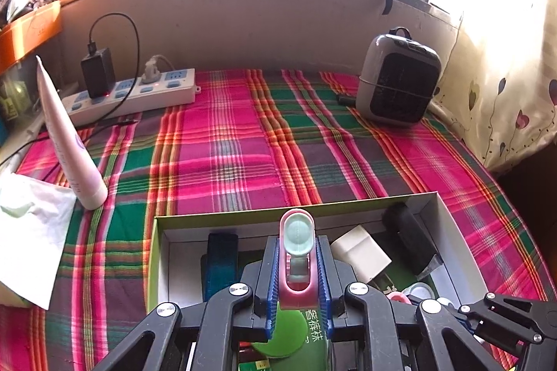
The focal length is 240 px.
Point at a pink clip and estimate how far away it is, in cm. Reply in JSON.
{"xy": [298, 294], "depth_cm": 9.6}
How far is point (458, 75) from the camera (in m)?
0.44
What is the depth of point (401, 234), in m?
0.18
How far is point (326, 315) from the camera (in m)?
0.07
